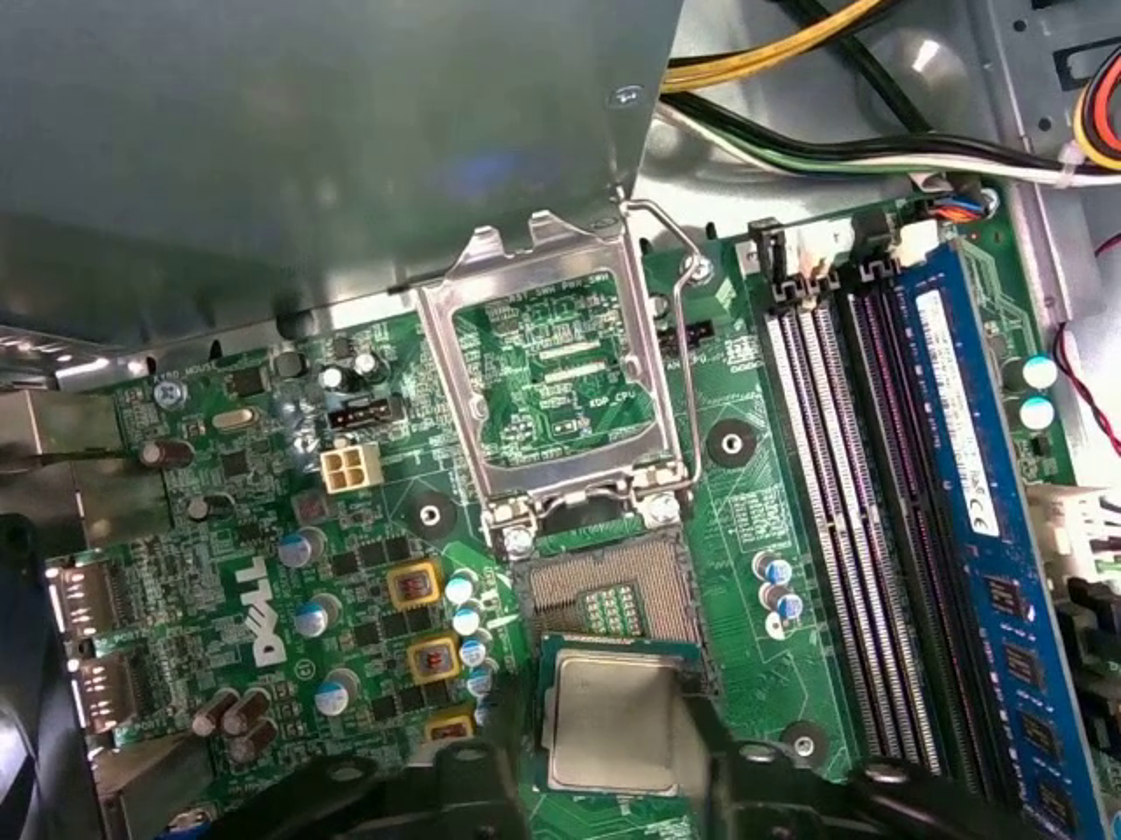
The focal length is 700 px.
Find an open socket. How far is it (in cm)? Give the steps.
Position in the image: (596, 604)
Opposite edges: (525, 619), (693, 585)
Size in pixels = √((693 - 525)² + (619 - 585)²) = 171 px
Physical size ≈ 4.1 cm
Distance from the camera = focal length · physical size / size in pixels = 700 · 4.1 / 171 = 16.8 cm
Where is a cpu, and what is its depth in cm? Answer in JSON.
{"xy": [613, 723], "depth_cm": 16.0}
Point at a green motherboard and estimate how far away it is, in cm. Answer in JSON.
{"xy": [228, 524], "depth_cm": 16.8}
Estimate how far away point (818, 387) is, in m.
0.163
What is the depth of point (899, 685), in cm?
16.4
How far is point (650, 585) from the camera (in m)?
0.165
